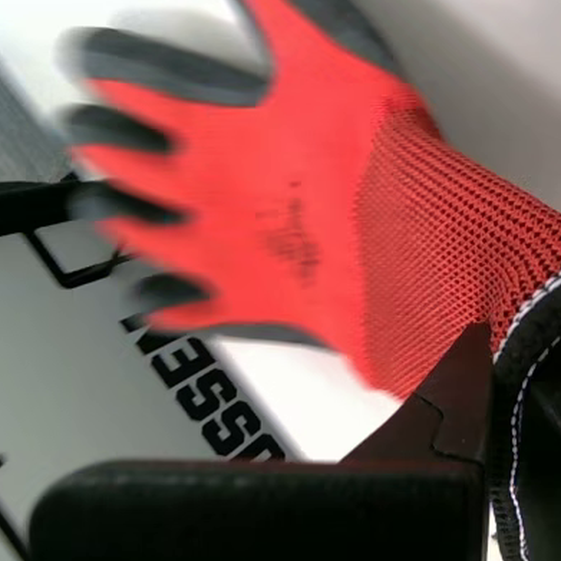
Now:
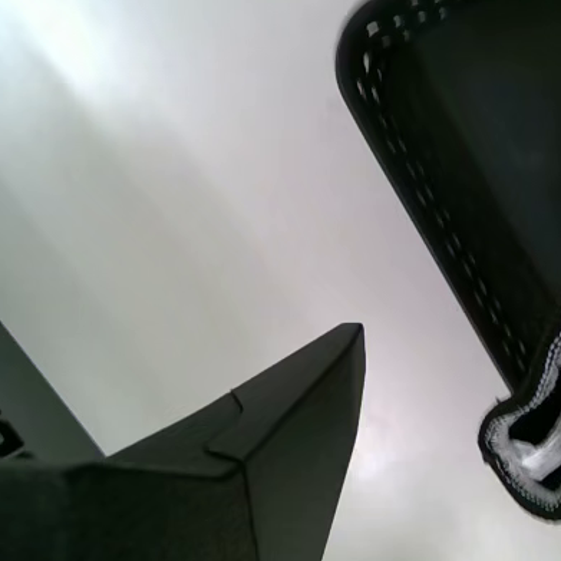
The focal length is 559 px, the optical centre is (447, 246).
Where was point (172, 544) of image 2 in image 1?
on the gripper
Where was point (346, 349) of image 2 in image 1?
on the gripper
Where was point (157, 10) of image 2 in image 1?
out of view
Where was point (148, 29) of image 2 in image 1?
out of view
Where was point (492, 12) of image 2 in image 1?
out of view
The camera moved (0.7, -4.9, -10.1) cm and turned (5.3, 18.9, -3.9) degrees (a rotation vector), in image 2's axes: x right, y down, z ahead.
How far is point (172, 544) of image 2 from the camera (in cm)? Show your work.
Match in image 1: it moves with the camera, so can't triangulate
Depth ≈ 4.5 cm
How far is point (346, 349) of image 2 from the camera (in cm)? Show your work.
Match in image 1: it moves with the camera, so can't triangulate
Depth ≈ 9.1 cm
